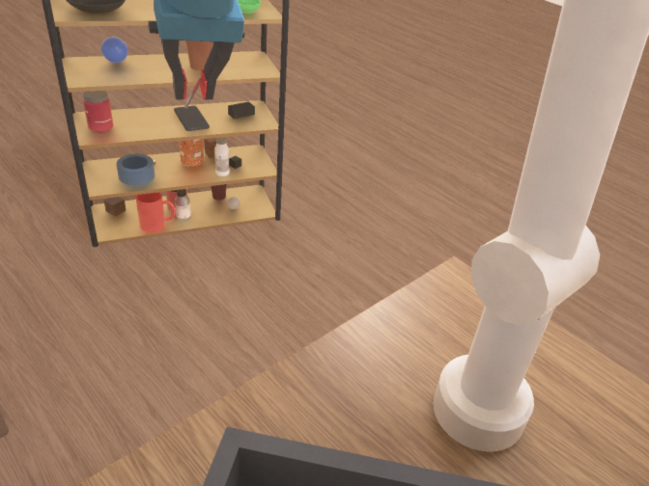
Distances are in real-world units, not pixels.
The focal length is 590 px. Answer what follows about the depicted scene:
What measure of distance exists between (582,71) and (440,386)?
0.896 feet

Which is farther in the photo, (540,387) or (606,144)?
(540,387)

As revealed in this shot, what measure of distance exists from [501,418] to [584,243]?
0.157m

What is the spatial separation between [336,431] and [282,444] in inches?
4.16

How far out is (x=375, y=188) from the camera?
2.237m

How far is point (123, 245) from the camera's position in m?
1.855

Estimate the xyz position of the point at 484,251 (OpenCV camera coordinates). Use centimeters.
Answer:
(10.5, 0.5, 37.9)

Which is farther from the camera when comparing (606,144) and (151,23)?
(151,23)

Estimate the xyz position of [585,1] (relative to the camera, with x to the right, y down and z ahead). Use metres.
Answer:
(0.129, -0.120, 0.283)

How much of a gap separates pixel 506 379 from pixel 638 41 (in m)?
0.249

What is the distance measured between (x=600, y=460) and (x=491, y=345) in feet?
0.497

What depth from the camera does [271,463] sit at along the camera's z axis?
37.2 cm

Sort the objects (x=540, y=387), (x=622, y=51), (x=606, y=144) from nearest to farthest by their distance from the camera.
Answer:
1. (x=622, y=51)
2. (x=606, y=144)
3. (x=540, y=387)

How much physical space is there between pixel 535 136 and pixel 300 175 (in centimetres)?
195.6

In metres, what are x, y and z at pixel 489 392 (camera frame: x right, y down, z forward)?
(0.126, 0.115, 0.441)

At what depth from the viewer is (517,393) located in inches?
18.37

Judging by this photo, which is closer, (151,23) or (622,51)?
(622,51)

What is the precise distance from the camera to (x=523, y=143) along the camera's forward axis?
8.704 ft

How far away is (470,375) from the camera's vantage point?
44.9cm

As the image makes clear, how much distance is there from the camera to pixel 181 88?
0.661 meters

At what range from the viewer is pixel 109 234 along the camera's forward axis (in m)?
1.873

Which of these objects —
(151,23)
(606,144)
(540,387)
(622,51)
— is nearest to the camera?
(622,51)

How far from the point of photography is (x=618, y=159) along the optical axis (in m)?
2.607
